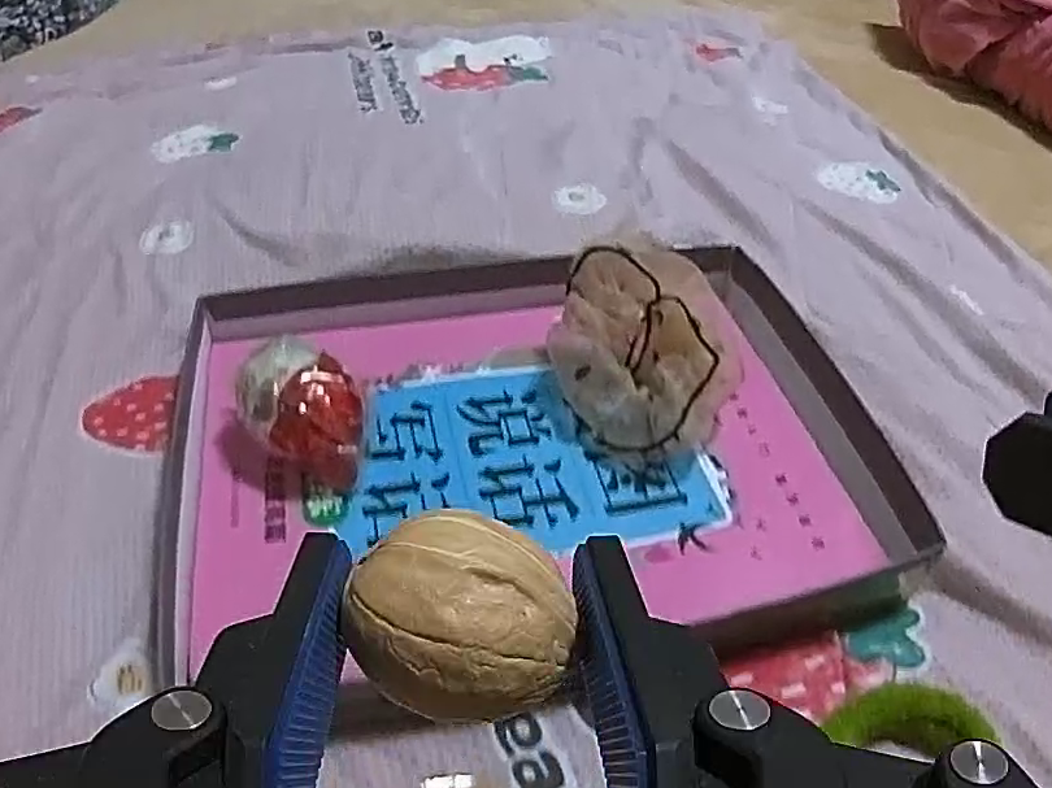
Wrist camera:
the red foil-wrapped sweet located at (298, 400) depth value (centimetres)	32.6
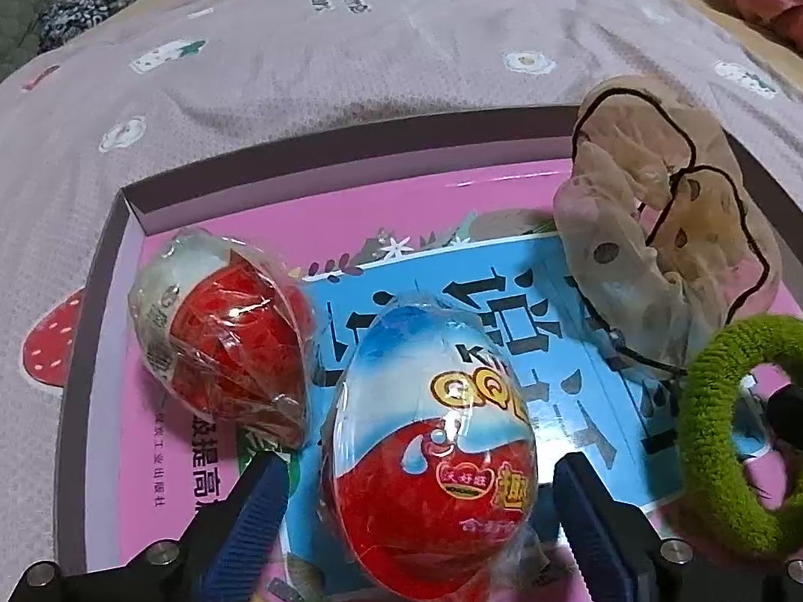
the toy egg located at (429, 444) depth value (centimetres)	8.5
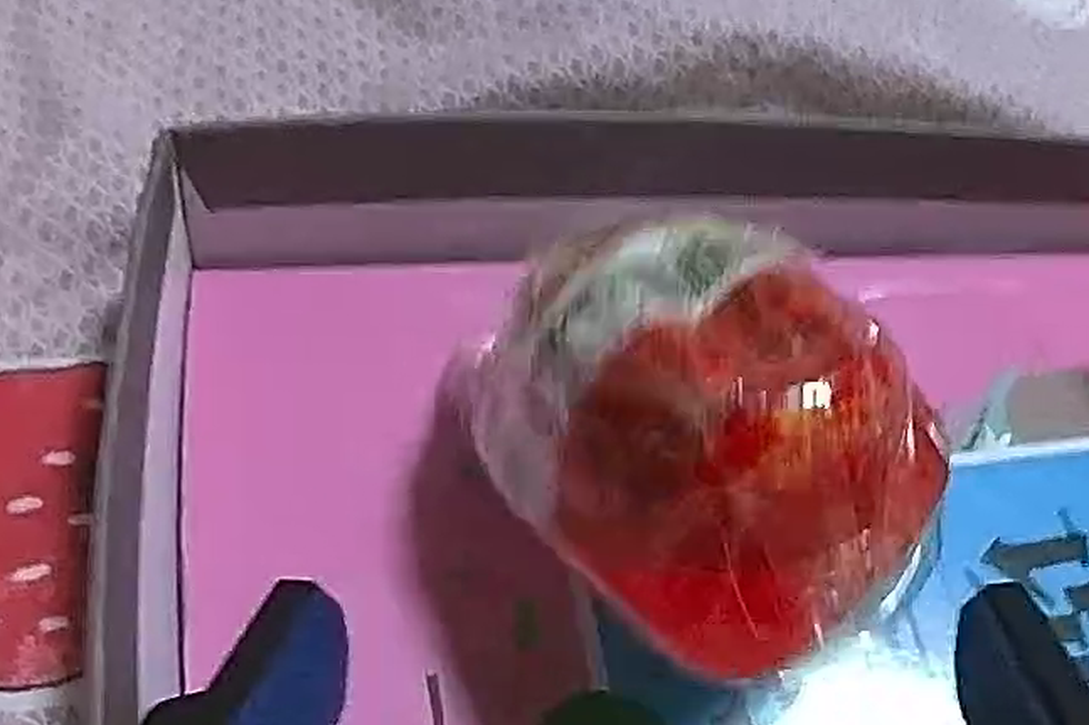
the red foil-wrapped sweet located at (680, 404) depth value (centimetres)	11.2
